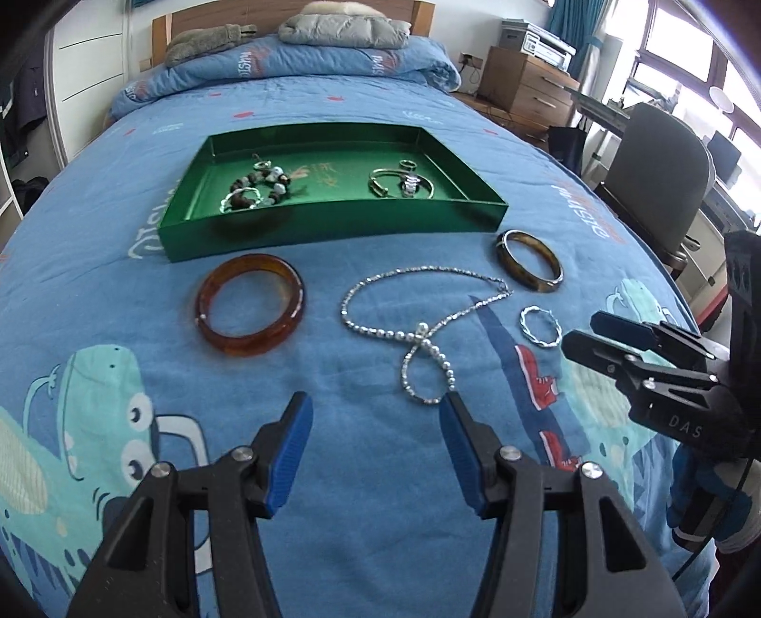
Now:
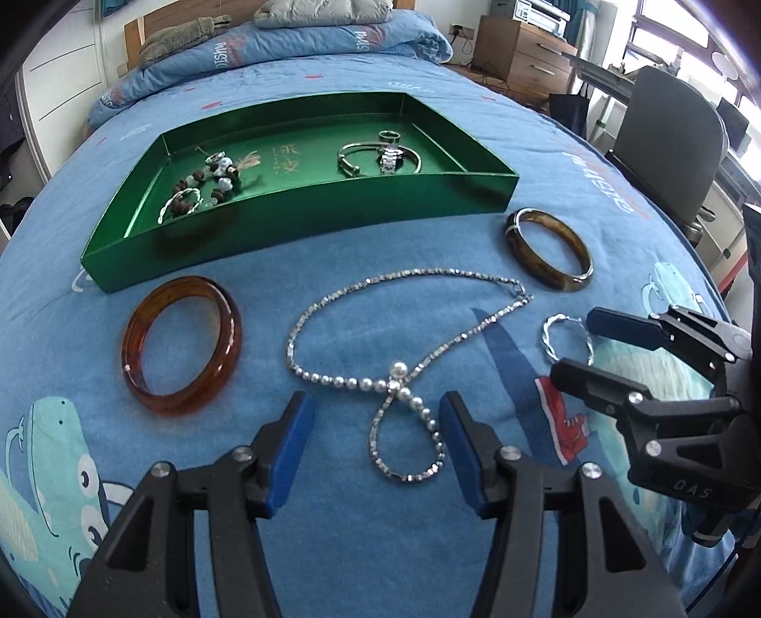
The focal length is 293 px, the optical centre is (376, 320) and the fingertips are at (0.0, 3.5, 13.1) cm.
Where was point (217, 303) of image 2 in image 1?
[284, 276]
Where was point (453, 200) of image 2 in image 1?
[457, 220]
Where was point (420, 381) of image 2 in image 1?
[435, 337]
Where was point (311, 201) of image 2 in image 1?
[352, 211]
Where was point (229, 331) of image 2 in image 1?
[298, 296]
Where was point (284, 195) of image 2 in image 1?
[331, 204]
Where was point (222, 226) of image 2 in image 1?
[279, 221]
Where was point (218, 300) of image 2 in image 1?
[287, 273]
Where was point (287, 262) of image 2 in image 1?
[337, 253]
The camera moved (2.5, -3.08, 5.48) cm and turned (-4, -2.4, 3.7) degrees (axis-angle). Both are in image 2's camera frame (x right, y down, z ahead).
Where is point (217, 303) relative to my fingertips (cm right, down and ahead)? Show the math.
Same point in image 1: (284, 276)
Lens distortion: too large to triangulate
Depth by eye ~ 12.8 cm
Right of the camera ~ -7.8 cm
Down from the camera ~ -0.8 cm
From the fingertips = (right, down, depth) - fingertips = (-7.8, -0.8, 12.8) - (0.0, 3.5, 13.1) = (-7.8, -4.3, -0.3) cm
Between the fingers? no
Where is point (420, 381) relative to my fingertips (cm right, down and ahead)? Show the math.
Same point in image 1: (435, 337)
Lens distortion: small
Corrected for the turn = (435, 337) rotated by (4, 2.4, -3.7) degrees = (448, 312)
Shift in y = 312 - 381 = -69 px
Pixels from centre = 312 - 320 = -8 px
Depth = (focal length * move down - pixels from centre * move ahead) / shift = (293 * (-3.08) - (-8) * 5.48) / (-69) = (-902.44 - (-43.84)) / (-69) = -858.6 / (-69) = 12.4 cm
Right of the camera = (x - centre x) * depth / focal length = (420 - 376) * 12.4 / 293 = 1.9 cm
Down from the camera = (y - centre y) * depth / focal length = (381 - 320) * 12.4 / 293 = 2.6 cm
From the fingertips = (right, down, depth) - fingertips = (1.9, 2.6, 12.4) - (0.0, 3.5, 13.1) = (1.9, -0.9, -0.7) cm
Between the fingers? yes
